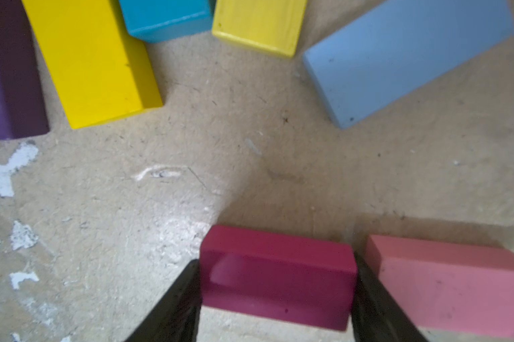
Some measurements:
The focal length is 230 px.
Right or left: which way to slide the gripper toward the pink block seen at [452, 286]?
right
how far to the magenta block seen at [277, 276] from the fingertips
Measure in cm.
1.0
